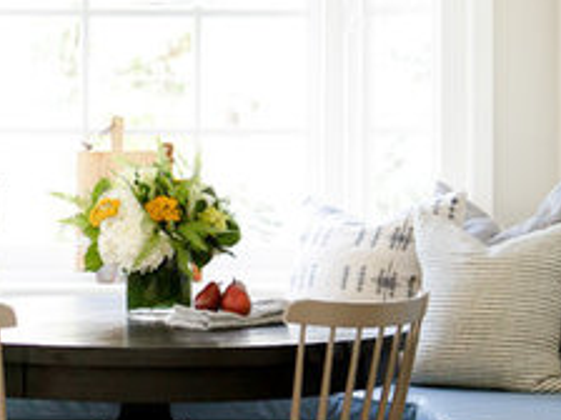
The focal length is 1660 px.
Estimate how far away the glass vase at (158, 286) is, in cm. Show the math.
Edges: (124, 286), (192, 286)
Real span ≈ 16.0 cm
Apparent span = 192 − 124 = 68 px
Depth = focal length × real span / apparent span = 1660 × 16.0 / 68 = 390.6 cm
